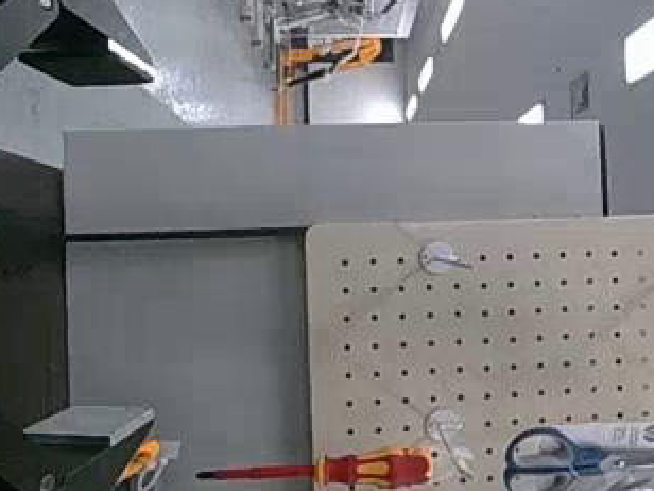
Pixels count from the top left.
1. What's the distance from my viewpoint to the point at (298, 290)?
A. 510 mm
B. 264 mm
A
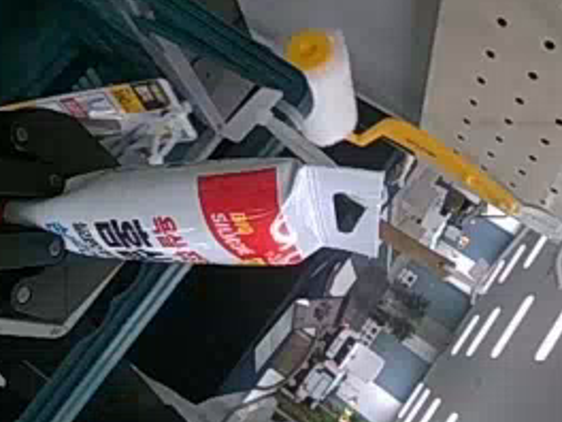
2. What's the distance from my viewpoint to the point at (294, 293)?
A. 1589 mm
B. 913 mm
A
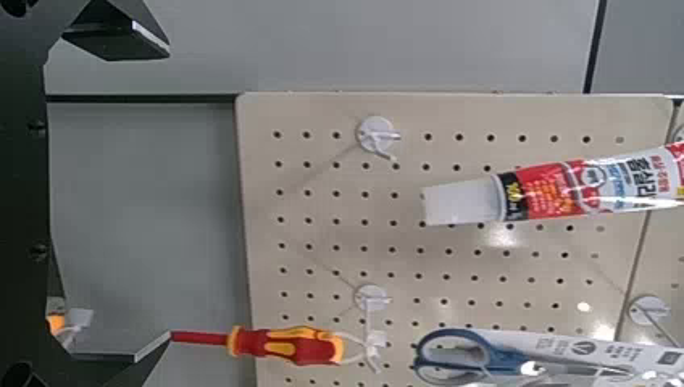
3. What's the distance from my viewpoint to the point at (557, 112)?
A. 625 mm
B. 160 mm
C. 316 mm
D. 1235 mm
C
